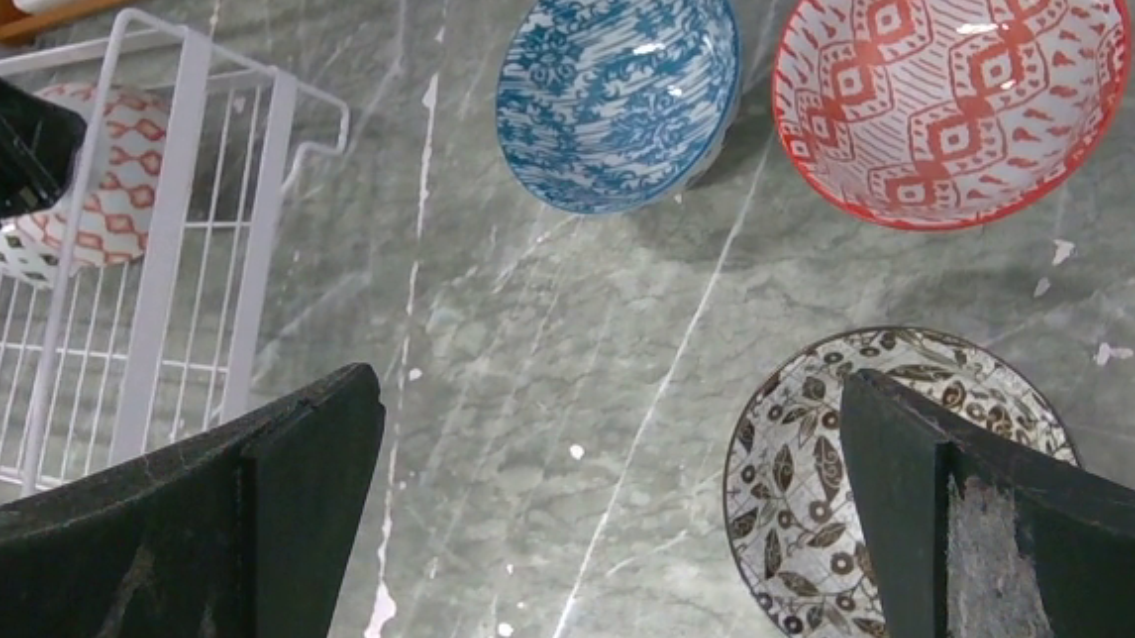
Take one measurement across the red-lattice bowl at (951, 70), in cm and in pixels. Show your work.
Physical size ≈ 11.7 cm
Edge pixels: (775, 67), (1128, 67)
Apparent size = 1128 - 775 = 353 px
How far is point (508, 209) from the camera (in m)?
0.42
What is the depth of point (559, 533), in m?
0.37
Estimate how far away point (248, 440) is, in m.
0.10
